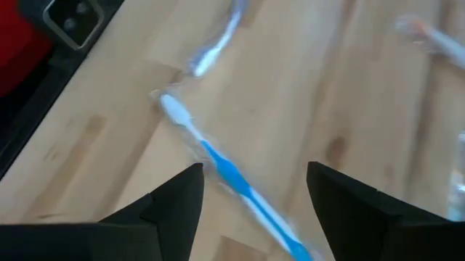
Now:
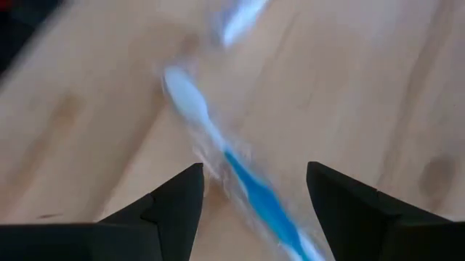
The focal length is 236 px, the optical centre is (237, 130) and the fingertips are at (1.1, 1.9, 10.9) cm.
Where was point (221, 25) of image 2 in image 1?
[195, 63]
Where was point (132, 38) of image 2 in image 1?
[136, 76]
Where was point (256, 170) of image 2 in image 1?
[224, 153]
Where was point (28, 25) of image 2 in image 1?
[66, 72]
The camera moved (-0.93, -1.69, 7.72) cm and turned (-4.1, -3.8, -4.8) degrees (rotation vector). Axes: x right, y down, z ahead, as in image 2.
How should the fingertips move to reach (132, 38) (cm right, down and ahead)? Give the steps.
In image 1: (136, 76)
Lens distortion: small
With the camera's turn undone = (136, 76) rotated by (4.1, 3.8, 4.8) degrees = (158, 52)
Shift in x = 158 - 132 = 26 px
Pixels from centre = 158 - 237 = -79 px
Depth = (focal length * move right - pixels from centre * move ahead) / shift = (236 * (-0.93) - (-79) * 7.72) / 26 = (-219.48 - (-609.88)) / 26 = 390.4 / 26 = 15.0 cm
Right of the camera = (x - centre x) * depth / focal length = (132 - 237) * 15.0 / 236 = -6.7 cm
Down from the camera = (y - centre y) * depth / focal length = (38 - 130) * 15.0 / 236 = -5.8 cm
From the fingertips = (right, down, depth) - fingertips = (-6.7, -5.8, 15.0) - (1.1, 1.9, 10.9) = (-7.8, -7.7, 4.1) cm
Would the fingertips close on that exact spot? no
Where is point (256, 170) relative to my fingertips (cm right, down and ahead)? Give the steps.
In image 1: (224, 153)
Lens distortion: small
With the camera's turn undone = (224, 153) rotated by (4.1, 3.8, 4.8) degrees = (239, 136)
Shift in y = 136 - 170 = -34 px
Pixels from centre = 136 - 130 = 6 px
Depth = (focal length * move down - pixels from centre * move ahead) / shift = (236 * (-1.69) - 6 * 7.72) / (-34) = (-398.84 - 46.32) / (-34) = -445.16 / (-34) = 13.1 cm
Right of the camera = (x - centre x) * depth / focal length = (256 - 237) * 13.1 / 236 = 1.1 cm
Down from the camera = (y - centre y) * depth / focal length = (170 - 130) * 13.1 / 236 = 2.2 cm
From the fingertips = (right, down, depth) - fingertips = (1.1, 2.2, 13.1) - (1.1, 1.9, 10.9) = (0.0, 0.3, 2.2) cm
Would the fingertips close on that exact spot? no
